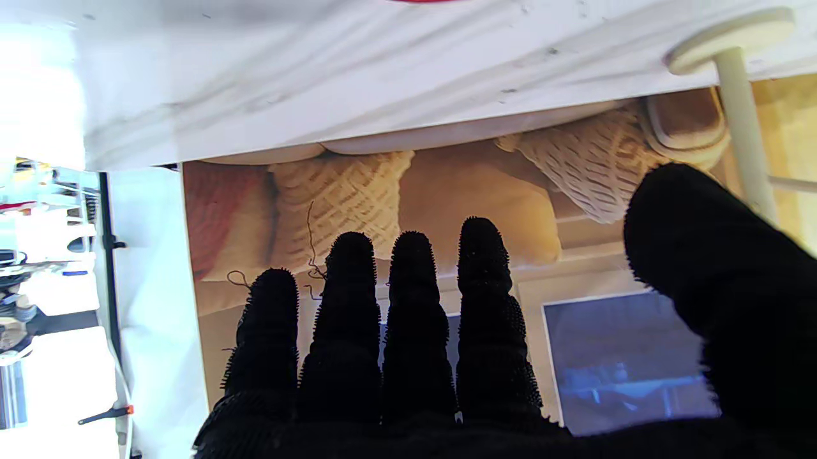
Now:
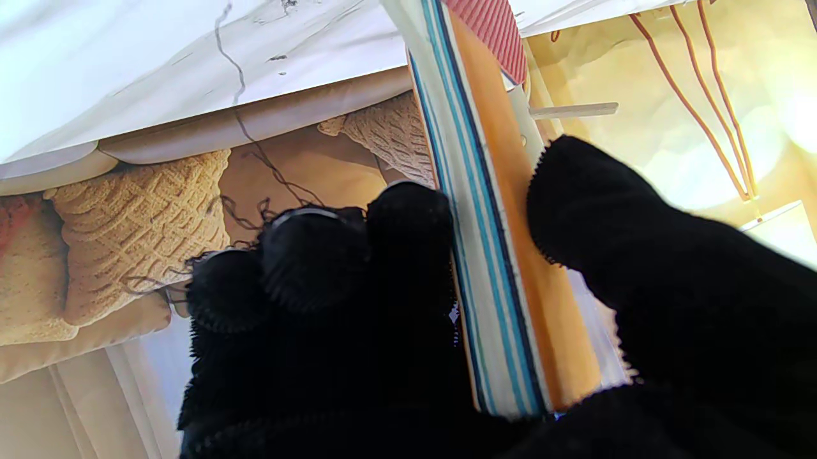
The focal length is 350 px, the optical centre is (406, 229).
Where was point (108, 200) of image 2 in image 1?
[312, 180]
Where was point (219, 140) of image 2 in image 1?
[408, 143]
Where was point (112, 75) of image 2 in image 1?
[385, 98]
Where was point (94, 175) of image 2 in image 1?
[305, 158]
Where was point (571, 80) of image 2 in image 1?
[786, 124]
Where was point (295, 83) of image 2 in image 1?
[508, 110]
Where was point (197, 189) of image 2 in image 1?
[381, 182]
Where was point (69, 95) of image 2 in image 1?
[347, 109]
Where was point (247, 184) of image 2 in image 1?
[422, 186]
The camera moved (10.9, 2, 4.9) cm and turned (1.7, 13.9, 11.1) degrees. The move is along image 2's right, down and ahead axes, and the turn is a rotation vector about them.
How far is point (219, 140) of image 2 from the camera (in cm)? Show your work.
In image 1: (408, 143)
Lens distortion: small
Without the rotation = (408, 143) rotated by (-1.7, -13.9, -11.1) degrees = (306, 161)
Shift in x = 306 − 219 = 87 px
Pixels from centre = 306 − 406 = -100 px
Depth = (focal length × move right − pixels from centre × move ahead) / shift = (350 × 10.9 − (-100) × 4.9) / 87 = (3815 − (-490)) / 87 = 4305 / 87 = 49.5 cm
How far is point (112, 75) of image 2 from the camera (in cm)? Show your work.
In image 1: (385, 98)
Lens distortion: small
Without the rotation = (385, 98) rotated by (-1.7, -13.9, -11.1) degrees = (272, 118)
Shift in x = 272 − 112 = 160 px
Pixels from centre = 272 − 406 = -134 px
Depth = (focal length × move right − pixels from centre × move ahead) / shift = (350 × 10.9 − (-134) × 4.9) / 160 = (3815 − (-656.6)) / 160 = 4471.6 / 160 = 27.9 cm
